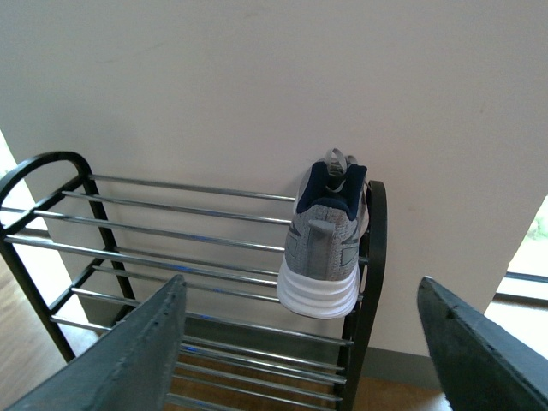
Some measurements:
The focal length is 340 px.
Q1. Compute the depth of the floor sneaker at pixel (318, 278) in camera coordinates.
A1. Approx. 30.4 cm.

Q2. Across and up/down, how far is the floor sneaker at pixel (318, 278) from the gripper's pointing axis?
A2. Right by 3.1 cm; down by 13.5 cm.

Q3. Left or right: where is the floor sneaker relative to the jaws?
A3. Right.

